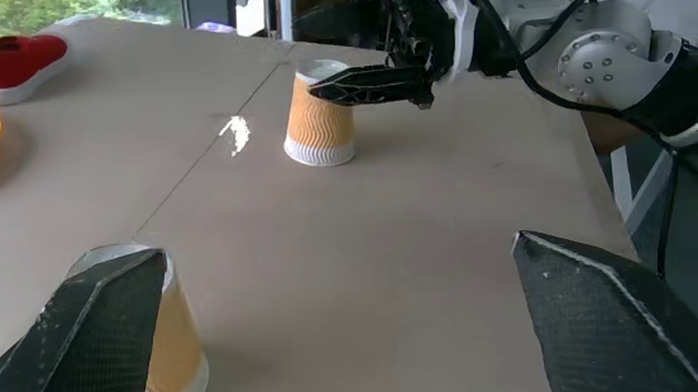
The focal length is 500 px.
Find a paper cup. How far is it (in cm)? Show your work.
Pixel: (320, 125)
Edge pixels: (319, 60), (319, 165)
Apparent span = 165 - 60 = 105 px
Actual span: about 9.9 cm
Distance = focal length * actual span / apparent span = 500 * 9.9 / 105 = 47.1 cm
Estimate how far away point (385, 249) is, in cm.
39.5
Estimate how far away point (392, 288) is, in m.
0.36
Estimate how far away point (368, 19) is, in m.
0.31
